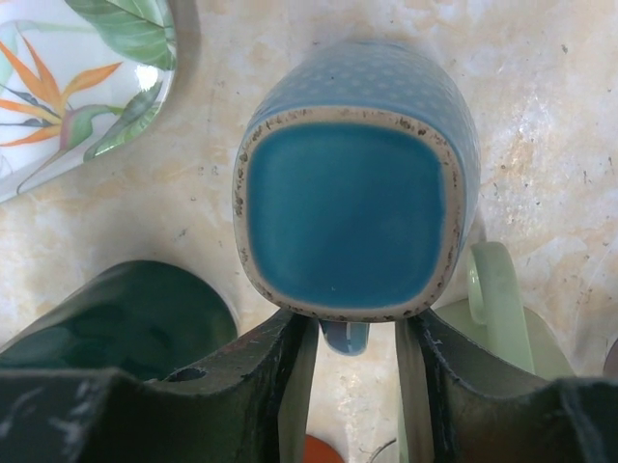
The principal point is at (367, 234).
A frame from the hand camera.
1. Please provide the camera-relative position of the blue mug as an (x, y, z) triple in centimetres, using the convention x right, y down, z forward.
(-0.2, -1.2, 8.6)
